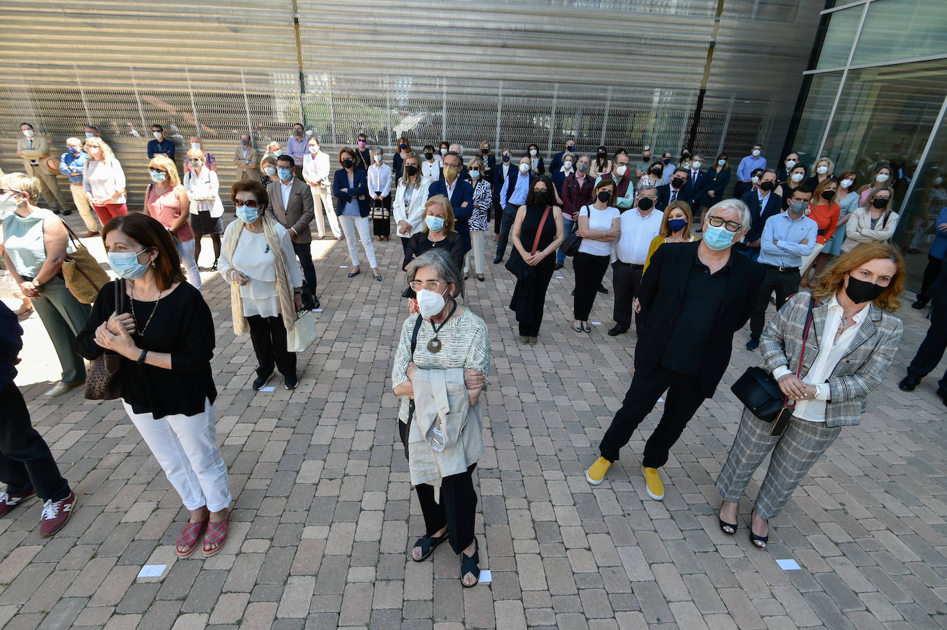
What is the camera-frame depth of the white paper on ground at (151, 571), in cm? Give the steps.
Edge pixels: (139, 571), (164, 571)
Physical size across the view ~ 16.2 cm
Apparent size = 164 - 139 = 25 px
Focal length ~ 440 px
Depth = focal length * physical size / apparent size = 440 * 16.2 / 25 = 285.1 cm
